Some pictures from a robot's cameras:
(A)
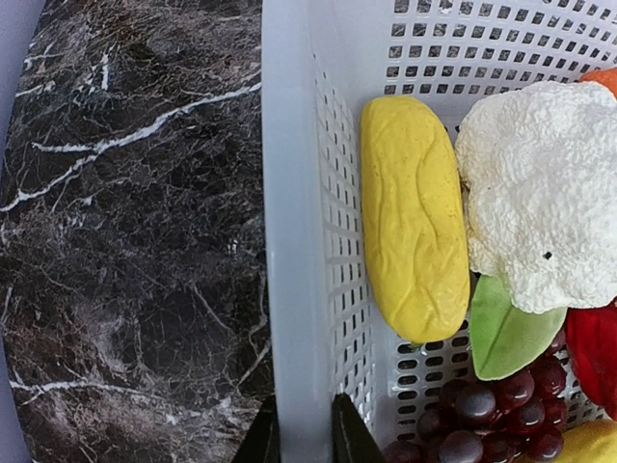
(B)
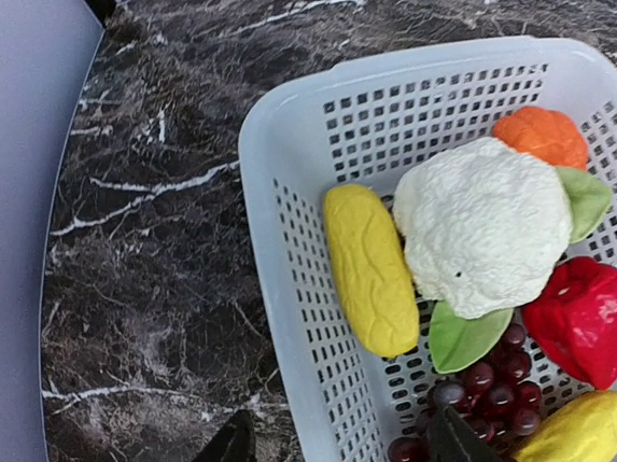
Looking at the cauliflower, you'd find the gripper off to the left in this shot.
